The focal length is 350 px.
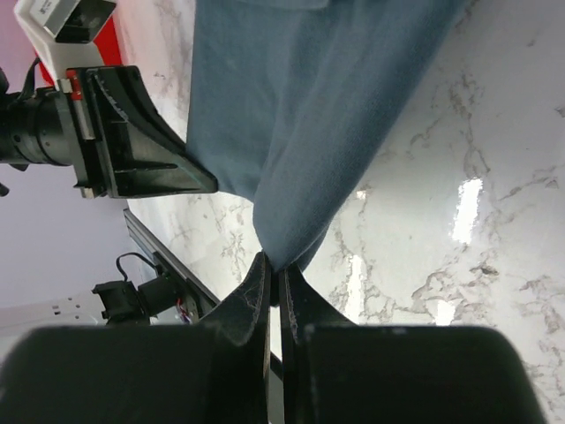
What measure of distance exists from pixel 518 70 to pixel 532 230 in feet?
0.222

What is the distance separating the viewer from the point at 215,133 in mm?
278

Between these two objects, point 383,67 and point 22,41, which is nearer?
point 383,67

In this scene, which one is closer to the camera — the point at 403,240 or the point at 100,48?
the point at 403,240

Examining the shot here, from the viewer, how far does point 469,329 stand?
0.111ft

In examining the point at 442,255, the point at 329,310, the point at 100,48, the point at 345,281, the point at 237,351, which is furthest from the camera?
the point at 100,48

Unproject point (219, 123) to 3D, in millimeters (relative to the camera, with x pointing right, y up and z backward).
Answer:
(-49, 72, -276)

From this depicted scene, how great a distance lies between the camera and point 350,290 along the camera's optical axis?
0.263 metres

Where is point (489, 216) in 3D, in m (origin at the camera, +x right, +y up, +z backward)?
(0.099, -0.002, -0.163)

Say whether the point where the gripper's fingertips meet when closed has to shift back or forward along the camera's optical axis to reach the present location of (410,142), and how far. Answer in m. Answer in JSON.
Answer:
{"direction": "forward", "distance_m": 0.035}

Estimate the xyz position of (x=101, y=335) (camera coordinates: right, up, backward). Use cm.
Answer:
(-1.8, -1.2, -3.4)

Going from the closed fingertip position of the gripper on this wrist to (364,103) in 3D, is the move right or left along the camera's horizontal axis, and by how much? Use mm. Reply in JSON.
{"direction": "right", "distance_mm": 40}

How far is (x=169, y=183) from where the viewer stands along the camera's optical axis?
0.290 metres

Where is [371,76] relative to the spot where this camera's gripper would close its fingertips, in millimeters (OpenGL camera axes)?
(43, 83, -8)

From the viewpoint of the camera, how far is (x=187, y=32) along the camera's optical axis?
0.330m

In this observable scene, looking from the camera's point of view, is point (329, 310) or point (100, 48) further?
point (100, 48)

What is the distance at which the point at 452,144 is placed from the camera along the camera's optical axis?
6.53 inches

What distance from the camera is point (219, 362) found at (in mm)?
36

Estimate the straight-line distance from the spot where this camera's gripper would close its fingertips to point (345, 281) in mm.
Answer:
129

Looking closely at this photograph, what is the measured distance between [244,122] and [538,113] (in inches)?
7.44

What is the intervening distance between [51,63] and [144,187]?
0.355 feet

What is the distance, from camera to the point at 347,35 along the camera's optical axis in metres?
0.176

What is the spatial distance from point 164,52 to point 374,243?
32.0 cm

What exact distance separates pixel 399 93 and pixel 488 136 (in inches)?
1.73

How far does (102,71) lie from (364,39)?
18.9cm

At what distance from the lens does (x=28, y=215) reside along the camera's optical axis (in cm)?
74.3

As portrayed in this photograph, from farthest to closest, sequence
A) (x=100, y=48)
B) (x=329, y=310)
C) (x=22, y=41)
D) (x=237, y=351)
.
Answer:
(x=22, y=41) > (x=100, y=48) > (x=329, y=310) > (x=237, y=351)
